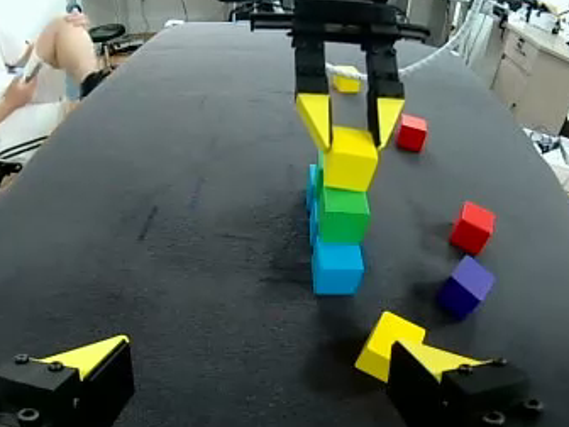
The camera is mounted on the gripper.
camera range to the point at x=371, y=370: 204 mm
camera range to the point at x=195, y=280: 250 mm
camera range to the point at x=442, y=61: 668 mm
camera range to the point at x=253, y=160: 359 mm
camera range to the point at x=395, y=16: 227 mm
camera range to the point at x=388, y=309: 247 mm
